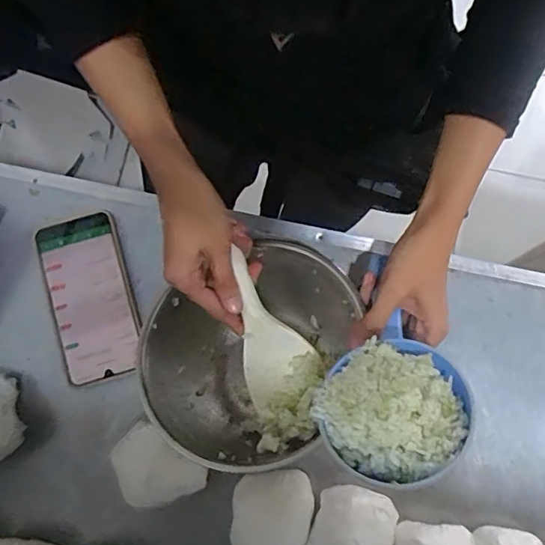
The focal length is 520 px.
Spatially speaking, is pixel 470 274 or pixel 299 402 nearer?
pixel 299 402

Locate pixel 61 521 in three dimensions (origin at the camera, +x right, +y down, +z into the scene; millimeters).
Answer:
(-203, 241, 505)

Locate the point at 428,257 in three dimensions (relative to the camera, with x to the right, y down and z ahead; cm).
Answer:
(12.4, -1.2, 40.1)

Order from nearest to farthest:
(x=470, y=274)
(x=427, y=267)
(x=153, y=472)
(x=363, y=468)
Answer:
(x=363, y=468), (x=427, y=267), (x=153, y=472), (x=470, y=274)

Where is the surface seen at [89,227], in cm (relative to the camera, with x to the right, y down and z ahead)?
(-18.1, -4.3, 53.3)

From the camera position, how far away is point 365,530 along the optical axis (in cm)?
41.7

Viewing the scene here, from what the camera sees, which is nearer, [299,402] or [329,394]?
[329,394]

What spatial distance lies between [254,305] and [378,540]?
0.23 meters

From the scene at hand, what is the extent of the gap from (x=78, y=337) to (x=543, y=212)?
1.33m

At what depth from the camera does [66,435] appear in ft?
1.76

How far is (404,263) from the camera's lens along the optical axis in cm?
39.7

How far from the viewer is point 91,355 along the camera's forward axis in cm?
50.9

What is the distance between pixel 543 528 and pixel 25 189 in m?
0.60

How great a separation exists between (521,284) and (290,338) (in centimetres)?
24.6

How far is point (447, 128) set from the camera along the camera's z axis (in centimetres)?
41.2

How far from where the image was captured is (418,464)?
302 millimetres

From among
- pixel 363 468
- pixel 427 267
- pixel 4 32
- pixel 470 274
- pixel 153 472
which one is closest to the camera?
pixel 363 468

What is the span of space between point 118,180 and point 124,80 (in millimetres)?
1056

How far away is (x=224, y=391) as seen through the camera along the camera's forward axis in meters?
0.49

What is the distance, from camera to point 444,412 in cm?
31.3

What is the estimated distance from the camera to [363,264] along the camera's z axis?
51.3cm

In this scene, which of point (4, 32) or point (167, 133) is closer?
point (167, 133)

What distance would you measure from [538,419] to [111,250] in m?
0.45
